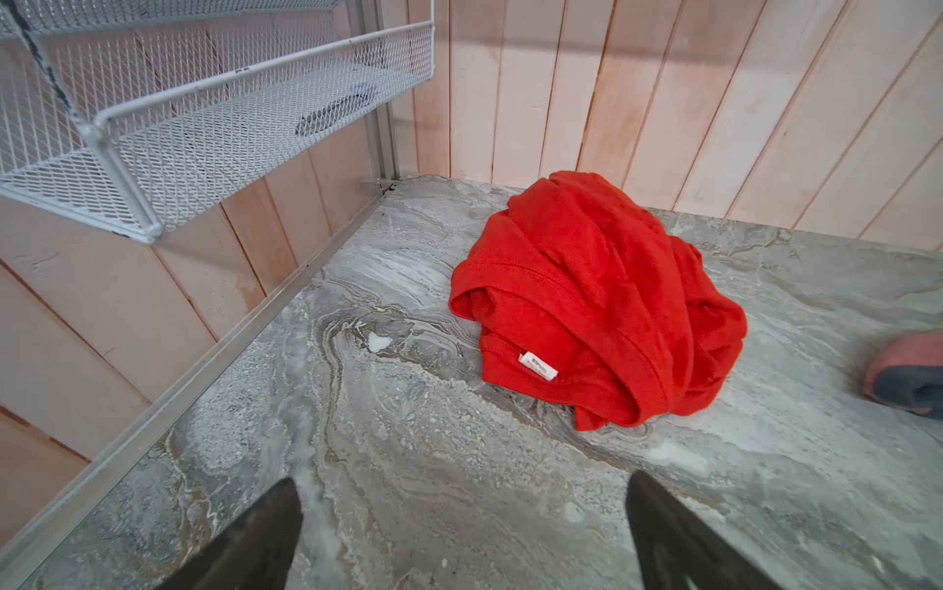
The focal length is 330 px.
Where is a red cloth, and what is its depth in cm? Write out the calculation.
Position in the image: (581, 287)
Opposite edges: (537, 398), (661, 225)
Apparent size = √((661 - 537)² + (398 - 225)²) = 213 px
Physical size ≈ 15.2 cm
Depth = focal length · physical size / apparent size = 330 · 15.2 / 213 = 23.5 cm
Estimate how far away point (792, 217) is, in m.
0.413
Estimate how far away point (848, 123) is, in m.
0.351
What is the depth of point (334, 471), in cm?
20.5
